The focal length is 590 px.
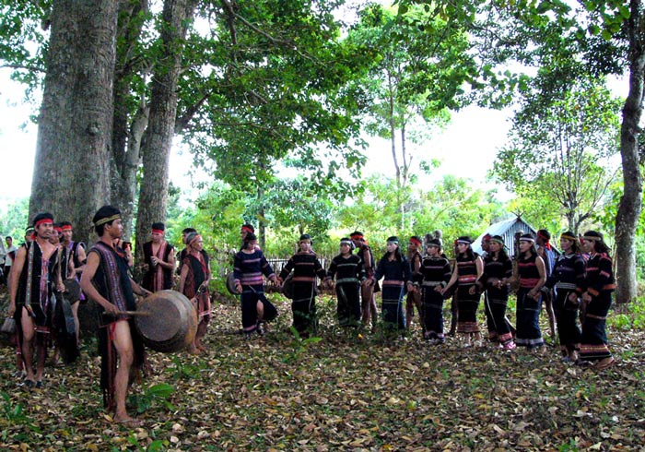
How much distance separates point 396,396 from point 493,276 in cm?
375

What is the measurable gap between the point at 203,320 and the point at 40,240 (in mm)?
3344

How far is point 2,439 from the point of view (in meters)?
4.93

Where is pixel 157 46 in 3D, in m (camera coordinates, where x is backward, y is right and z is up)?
(-11.84, -3.32, 3.59)

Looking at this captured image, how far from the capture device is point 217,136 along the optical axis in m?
18.9

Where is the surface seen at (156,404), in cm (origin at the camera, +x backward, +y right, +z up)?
(-602, -170, -182)

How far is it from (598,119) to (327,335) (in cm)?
1425

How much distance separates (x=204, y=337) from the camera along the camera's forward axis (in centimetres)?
1055

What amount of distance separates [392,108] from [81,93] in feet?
85.2

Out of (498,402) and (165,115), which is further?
(165,115)

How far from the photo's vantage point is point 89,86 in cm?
830

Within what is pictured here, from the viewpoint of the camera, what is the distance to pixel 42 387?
6.65m

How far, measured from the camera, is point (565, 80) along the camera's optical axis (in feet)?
57.6

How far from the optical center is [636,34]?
15.1 meters

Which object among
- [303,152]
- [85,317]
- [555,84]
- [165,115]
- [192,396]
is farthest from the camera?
[555,84]

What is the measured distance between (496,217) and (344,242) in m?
37.6

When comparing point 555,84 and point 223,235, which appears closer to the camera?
point 555,84

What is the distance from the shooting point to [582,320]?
819 centimetres

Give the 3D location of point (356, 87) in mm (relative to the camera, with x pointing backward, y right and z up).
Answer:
(-19109, 1088, 4485)

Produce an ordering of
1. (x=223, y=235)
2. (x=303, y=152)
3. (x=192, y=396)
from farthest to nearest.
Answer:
(x=223, y=235) → (x=303, y=152) → (x=192, y=396)

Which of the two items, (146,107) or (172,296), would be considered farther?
(146,107)

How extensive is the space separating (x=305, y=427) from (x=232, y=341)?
15.8 feet

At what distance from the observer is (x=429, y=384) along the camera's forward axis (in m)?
7.23
